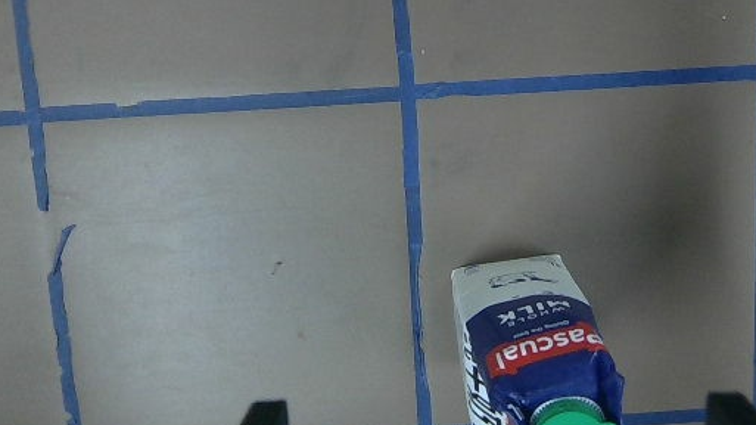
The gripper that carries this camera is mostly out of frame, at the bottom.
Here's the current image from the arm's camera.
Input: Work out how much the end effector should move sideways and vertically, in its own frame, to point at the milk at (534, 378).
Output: 27 millimetres right; 48 millimetres down
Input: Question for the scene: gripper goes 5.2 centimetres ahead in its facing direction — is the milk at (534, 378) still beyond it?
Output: Yes
